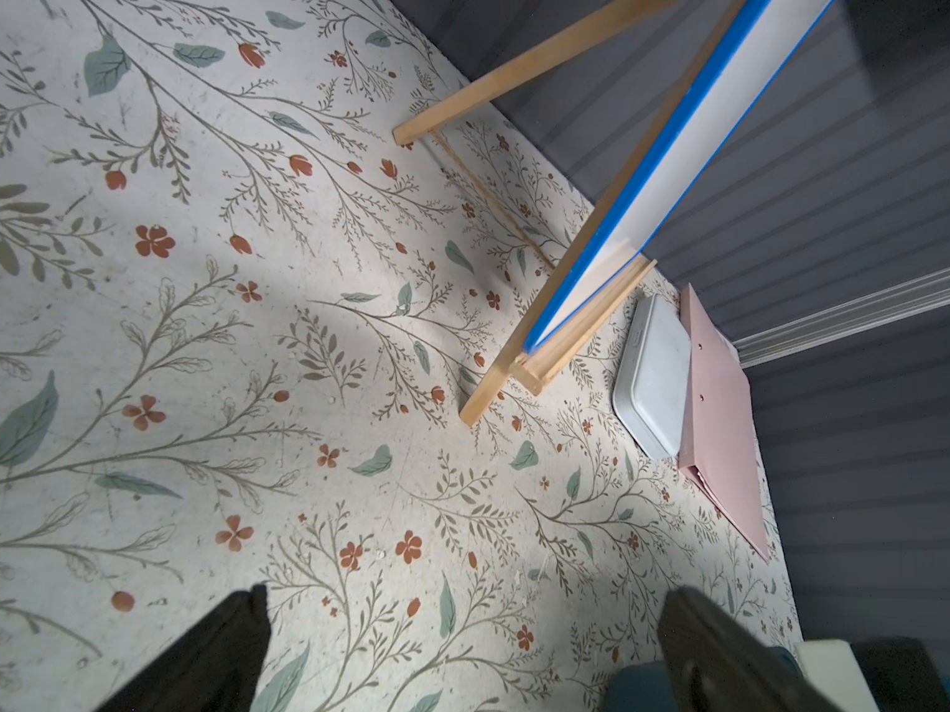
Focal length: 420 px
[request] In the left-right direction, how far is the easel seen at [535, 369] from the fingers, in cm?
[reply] Roughly 4.3cm to the right.
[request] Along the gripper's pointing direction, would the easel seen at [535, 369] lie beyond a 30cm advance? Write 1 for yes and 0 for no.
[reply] 0
